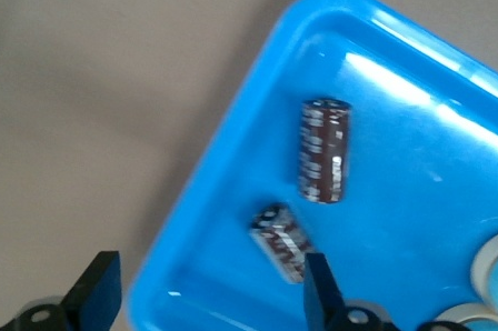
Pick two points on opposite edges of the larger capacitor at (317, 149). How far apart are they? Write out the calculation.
True span ≈ 2.9 cm
Edge pixels: (299, 149), (347, 151)
Span in pixels = √((347 − 299)² + (151 − 149)²) = 48 px
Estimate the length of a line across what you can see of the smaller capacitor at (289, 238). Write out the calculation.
True span ≈ 2.8 cm
Edge pixels: (268, 256), (302, 229)
Span in pixels = √((302 − 268)² + (256 − 229)²) = 43 px
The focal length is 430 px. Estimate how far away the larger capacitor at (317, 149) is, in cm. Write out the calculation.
Depth = focal length × true span ÷ span in pixels = 430 × 2.9 ÷ 48 = 26.0 cm
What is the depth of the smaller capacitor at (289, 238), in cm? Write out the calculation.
Depth = focal length × true span ÷ span in pixels = 430 × 2.8 ÷ 43 = 28.0 cm
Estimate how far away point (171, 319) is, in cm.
29.4
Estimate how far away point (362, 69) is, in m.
0.28
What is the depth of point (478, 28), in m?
0.27
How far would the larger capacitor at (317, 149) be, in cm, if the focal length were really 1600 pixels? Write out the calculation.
Depth = focal length × true span ÷ span in pixels = 1600 × 2.9 ÷ 48 = 96.7 cm
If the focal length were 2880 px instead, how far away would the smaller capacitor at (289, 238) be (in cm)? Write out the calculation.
Depth = focal length × true span ÷ span in pixels = 2880 × 2.8 ÷ 43 = 187.5 cm
